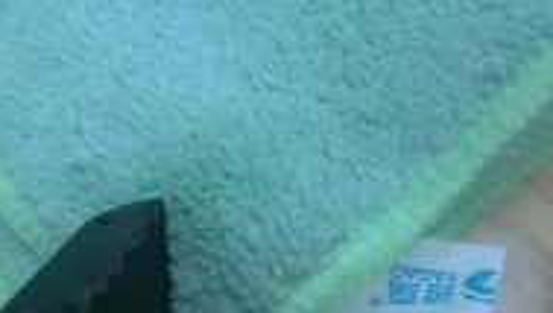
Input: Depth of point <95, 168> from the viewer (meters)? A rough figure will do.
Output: 0.10 m
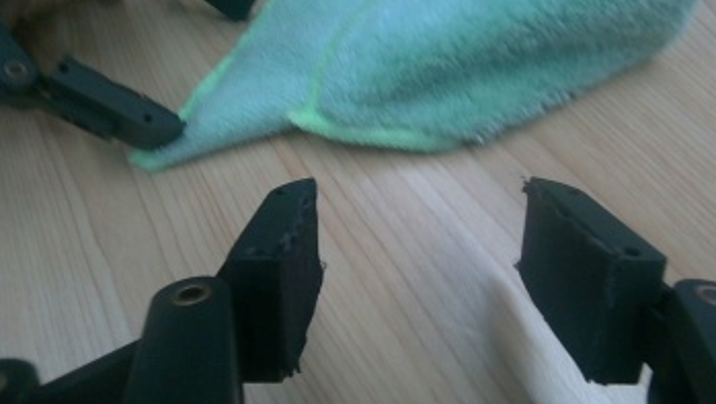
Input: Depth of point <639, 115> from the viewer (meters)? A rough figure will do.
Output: 0.15 m
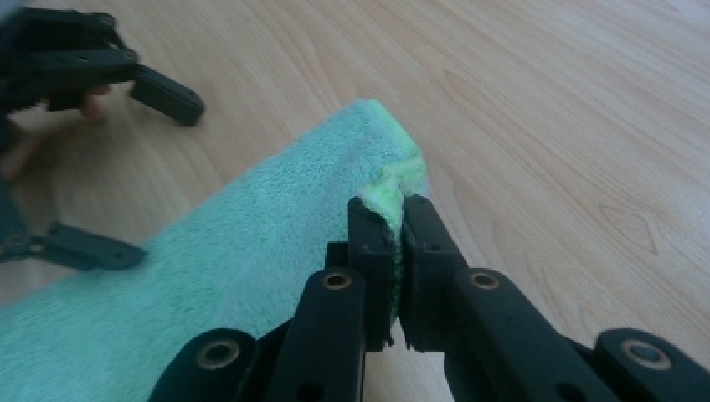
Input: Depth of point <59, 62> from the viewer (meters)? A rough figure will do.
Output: 0.18 m
